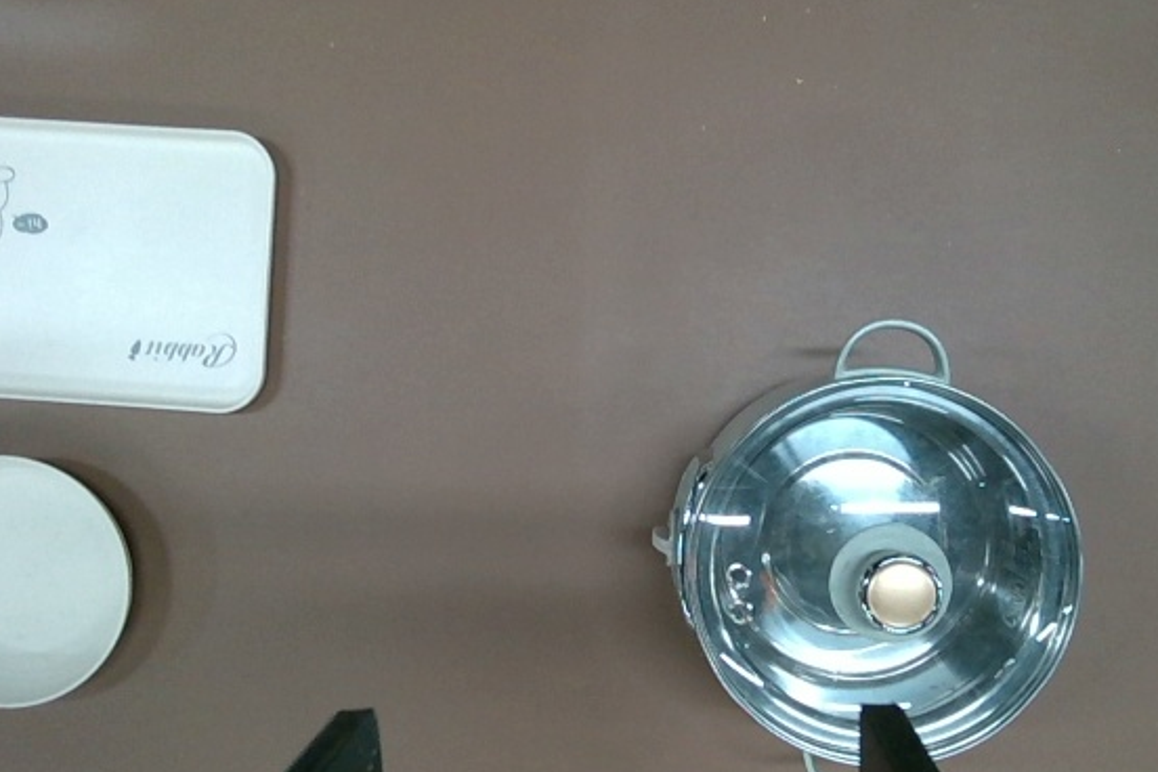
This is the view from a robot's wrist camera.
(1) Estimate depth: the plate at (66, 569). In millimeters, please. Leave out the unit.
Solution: 648
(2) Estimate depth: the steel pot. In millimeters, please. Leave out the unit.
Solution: 465
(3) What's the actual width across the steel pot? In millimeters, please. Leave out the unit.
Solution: 241
